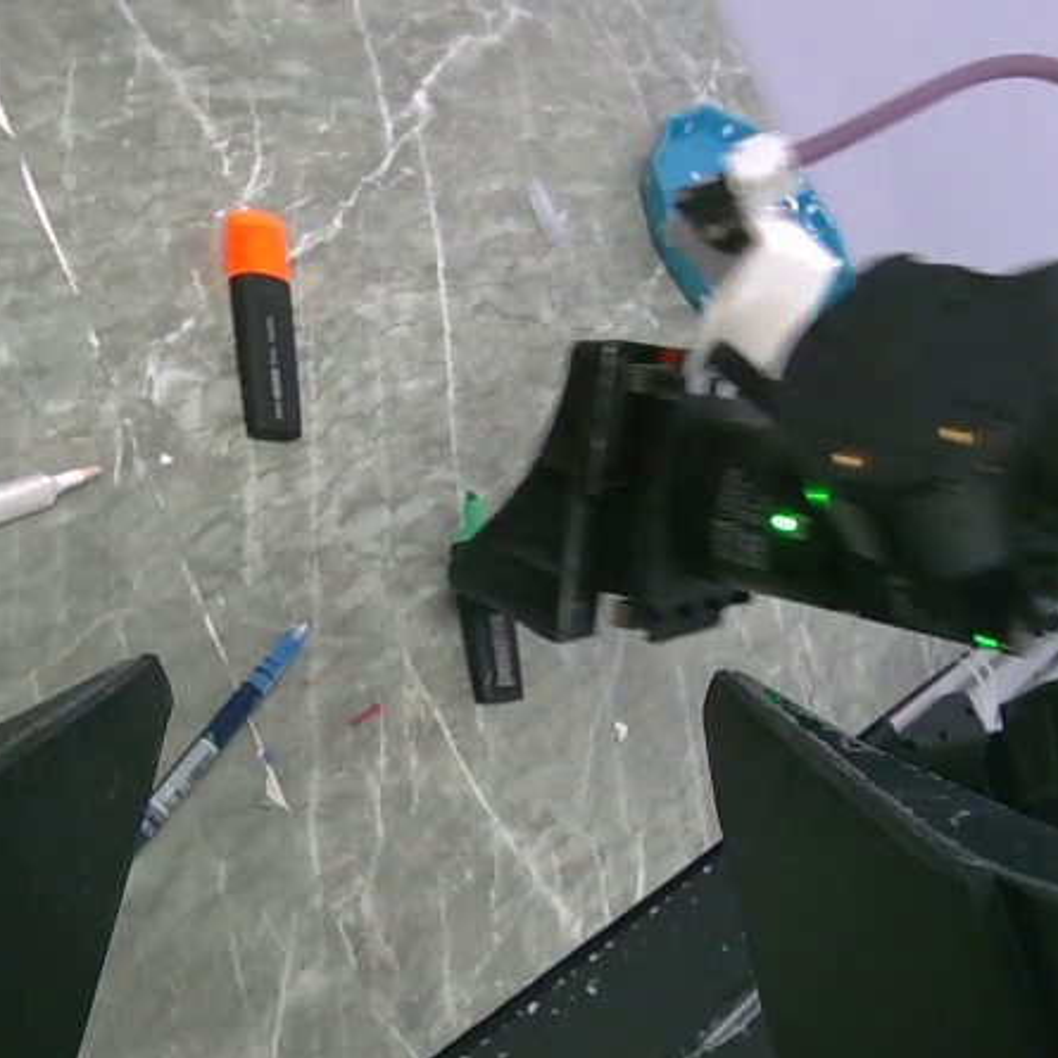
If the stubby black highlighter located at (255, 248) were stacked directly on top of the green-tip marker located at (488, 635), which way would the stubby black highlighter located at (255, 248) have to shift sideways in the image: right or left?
Right
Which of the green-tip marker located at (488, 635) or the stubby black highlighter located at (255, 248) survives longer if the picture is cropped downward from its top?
The green-tip marker
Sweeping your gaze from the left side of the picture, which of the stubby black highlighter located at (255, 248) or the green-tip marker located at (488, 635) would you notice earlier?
The stubby black highlighter
